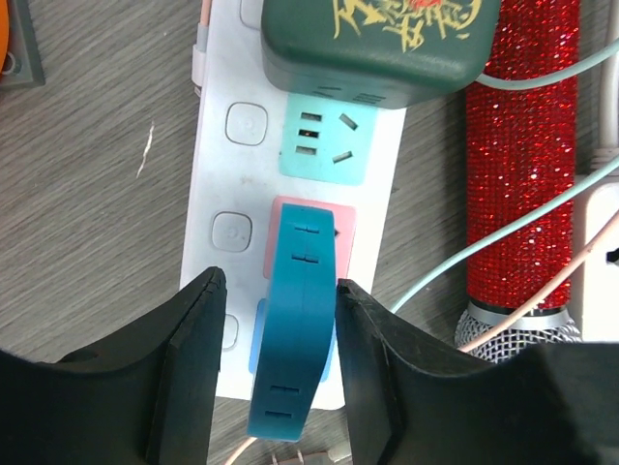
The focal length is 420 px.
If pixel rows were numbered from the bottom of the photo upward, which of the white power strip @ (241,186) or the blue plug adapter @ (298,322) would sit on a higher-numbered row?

the white power strip

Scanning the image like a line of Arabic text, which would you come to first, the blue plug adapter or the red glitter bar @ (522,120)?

the red glitter bar

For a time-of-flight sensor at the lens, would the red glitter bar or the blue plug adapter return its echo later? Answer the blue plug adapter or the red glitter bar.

the red glitter bar

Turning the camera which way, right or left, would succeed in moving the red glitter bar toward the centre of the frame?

right

